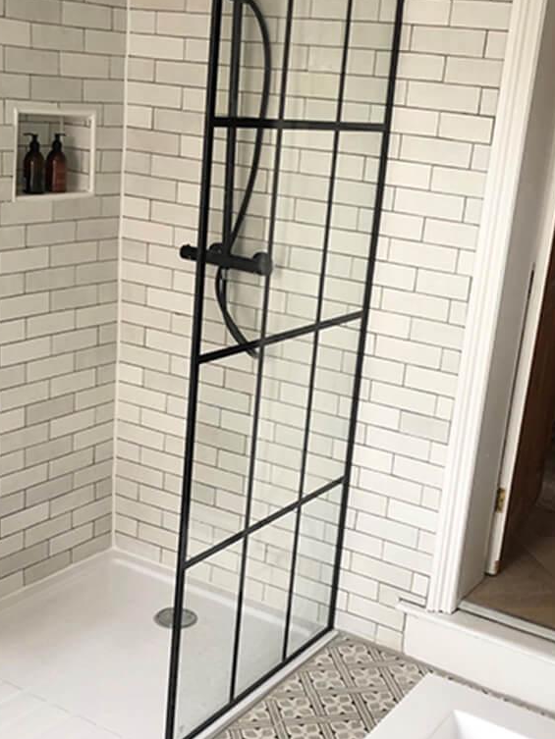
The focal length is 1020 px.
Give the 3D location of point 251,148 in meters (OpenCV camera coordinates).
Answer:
(-0.06, -0.51, 2.43)

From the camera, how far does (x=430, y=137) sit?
9.61ft

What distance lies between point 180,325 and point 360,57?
3.65ft

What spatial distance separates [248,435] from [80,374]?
1025 millimetres

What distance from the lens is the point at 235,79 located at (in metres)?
2.32

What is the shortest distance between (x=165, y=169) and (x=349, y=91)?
85cm

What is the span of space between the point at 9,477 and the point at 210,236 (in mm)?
1321

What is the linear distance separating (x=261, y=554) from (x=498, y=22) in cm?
159

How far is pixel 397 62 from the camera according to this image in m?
2.94

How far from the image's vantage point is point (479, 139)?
2.85 metres

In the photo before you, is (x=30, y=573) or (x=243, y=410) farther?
(x=30, y=573)

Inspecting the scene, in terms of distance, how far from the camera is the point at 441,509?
121 inches

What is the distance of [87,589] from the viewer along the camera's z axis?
139 inches

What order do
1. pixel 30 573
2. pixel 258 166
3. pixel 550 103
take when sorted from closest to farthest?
pixel 258 166 < pixel 550 103 < pixel 30 573

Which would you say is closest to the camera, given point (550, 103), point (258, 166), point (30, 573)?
point (258, 166)

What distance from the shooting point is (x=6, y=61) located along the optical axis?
2.97 meters

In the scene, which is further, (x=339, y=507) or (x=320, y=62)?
(x=339, y=507)

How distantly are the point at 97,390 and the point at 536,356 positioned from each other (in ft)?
4.91

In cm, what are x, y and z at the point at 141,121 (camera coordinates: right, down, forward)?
(-44, -81, 342)

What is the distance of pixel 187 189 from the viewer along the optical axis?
3358mm

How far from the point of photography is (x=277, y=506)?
2.89 m

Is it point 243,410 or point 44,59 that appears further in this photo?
point 44,59

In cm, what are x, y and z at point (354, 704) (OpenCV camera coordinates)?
(22, 98, 294)
